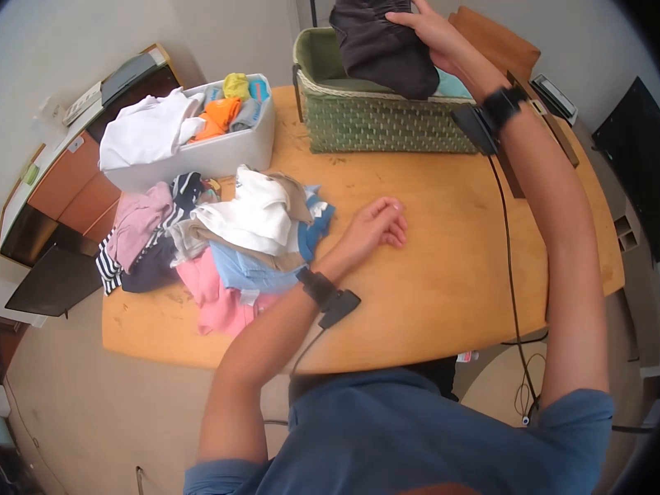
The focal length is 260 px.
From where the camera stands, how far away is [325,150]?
0.491 meters

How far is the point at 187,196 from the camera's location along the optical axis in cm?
40.0

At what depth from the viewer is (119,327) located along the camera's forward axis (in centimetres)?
39.6

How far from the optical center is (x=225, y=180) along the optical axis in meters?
0.485

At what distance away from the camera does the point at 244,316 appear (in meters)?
0.391

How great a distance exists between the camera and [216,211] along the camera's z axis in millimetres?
370

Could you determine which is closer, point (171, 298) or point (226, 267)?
point (226, 267)

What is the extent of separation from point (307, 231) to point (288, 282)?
87mm

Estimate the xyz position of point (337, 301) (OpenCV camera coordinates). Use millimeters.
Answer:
(12, 80, 374)

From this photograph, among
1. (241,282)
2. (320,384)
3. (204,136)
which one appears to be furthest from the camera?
(320,384)

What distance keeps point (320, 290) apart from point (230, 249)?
0.497ft

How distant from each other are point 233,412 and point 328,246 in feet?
0.980

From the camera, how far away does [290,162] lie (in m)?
0.509

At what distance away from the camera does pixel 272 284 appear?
380 mm

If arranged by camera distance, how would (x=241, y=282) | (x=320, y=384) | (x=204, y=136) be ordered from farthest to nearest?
(x=320, y=384), (x=204, y=136), (x=241, y=282)

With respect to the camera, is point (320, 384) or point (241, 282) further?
point (320, 384)

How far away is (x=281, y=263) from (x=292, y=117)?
36.9 centimetres

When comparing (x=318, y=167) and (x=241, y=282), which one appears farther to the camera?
(x=318, y=167)

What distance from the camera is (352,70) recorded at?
0.273m

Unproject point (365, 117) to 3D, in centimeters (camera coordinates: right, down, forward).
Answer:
(6.6, -22.8, 40.3)

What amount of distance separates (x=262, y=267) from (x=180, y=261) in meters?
0.146

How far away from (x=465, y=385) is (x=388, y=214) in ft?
3.920

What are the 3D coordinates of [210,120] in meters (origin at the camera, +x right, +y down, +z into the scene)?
(-0.216, -0.236, 0.388)
